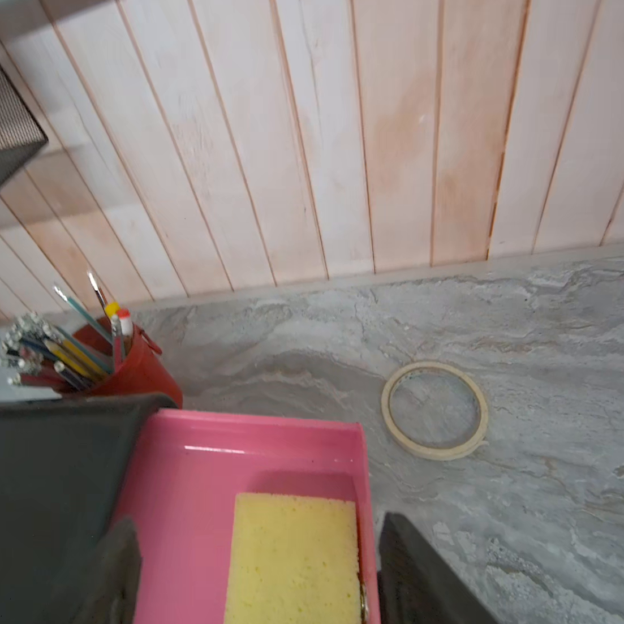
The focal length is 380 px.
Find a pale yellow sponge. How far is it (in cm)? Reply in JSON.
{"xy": [292, 622], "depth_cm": 18.6}
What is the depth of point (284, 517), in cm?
21.6
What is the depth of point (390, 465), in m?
0.351
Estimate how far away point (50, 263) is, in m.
0.622
